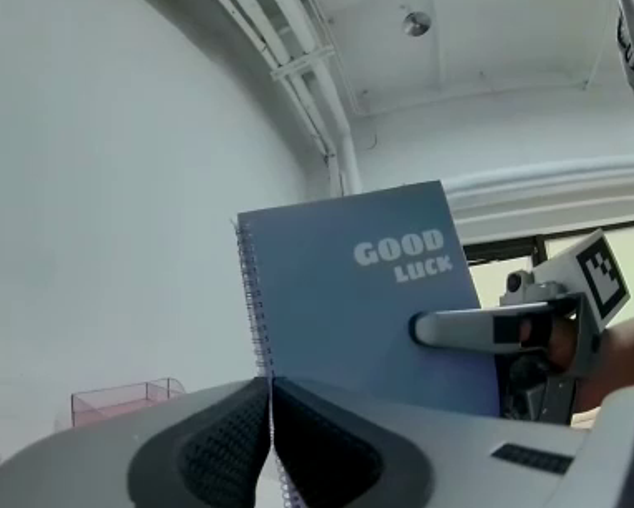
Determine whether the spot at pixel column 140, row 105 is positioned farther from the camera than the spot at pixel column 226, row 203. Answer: no
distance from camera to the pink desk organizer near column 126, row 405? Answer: 49.6 centimetres
